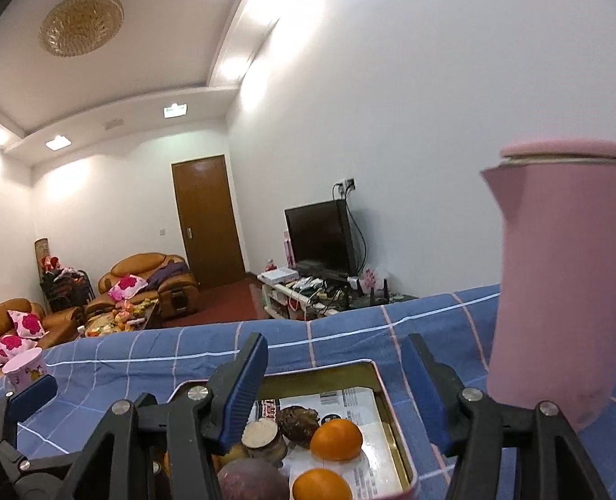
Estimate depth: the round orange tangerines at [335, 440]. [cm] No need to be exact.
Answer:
17
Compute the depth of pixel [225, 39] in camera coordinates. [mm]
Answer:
2144
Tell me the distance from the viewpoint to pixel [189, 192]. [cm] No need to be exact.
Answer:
411
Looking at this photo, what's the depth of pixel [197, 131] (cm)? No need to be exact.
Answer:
411
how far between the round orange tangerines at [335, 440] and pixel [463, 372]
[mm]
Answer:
157
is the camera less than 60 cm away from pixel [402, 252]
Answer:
no
